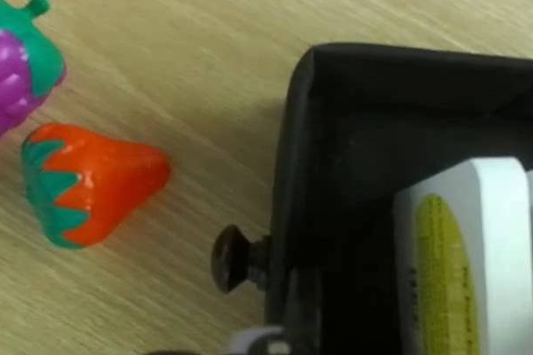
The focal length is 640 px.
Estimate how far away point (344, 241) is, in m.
0.257
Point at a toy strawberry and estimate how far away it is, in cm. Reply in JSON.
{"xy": [93, 172], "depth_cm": 21.7}
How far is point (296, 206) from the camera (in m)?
0.195
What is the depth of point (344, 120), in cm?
25.8
